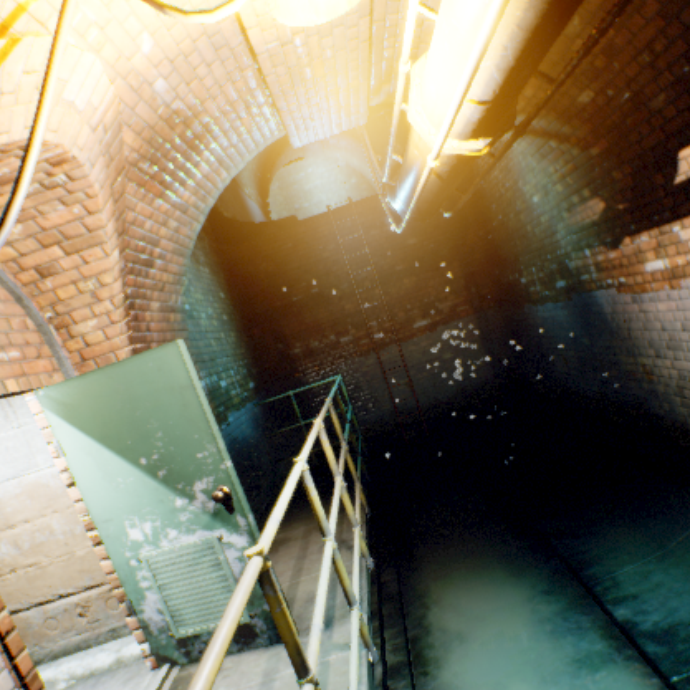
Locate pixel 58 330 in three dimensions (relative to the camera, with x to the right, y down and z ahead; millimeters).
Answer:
(-2020, -75, 3949)

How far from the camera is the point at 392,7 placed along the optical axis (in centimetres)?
396

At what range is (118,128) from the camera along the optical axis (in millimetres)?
3442

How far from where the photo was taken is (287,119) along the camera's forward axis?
501 cm

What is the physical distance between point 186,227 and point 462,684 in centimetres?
467

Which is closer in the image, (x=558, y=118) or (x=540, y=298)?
(x=558, y=118)

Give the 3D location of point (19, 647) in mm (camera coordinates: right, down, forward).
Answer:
(-1568, 1468, 2491)

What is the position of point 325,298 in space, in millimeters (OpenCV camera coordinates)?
(-345, -810, 10247)

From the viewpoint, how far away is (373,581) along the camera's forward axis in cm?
526

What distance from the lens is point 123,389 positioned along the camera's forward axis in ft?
11.3

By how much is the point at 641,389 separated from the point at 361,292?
5737 mm

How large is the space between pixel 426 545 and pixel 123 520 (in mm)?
3980

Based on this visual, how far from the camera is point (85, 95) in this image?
3028mm

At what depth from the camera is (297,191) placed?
80.2 ft

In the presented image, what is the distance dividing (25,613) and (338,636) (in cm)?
250

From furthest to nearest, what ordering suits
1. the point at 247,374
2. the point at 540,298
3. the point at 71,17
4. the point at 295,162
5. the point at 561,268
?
1. the point at 295,162
2. the point at 247,374
3. the point at 540,298
4. the point at 561,268
5. the point at 71,17

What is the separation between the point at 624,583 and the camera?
404cm

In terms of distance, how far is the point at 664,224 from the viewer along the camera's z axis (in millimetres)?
4215

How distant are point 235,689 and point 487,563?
321 centimetres

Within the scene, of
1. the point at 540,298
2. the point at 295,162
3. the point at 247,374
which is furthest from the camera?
the point at 295,162

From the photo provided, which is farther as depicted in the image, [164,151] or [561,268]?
[561,268]

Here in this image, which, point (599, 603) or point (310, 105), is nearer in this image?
point (599, 603)

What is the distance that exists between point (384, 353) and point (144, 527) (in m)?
7.13
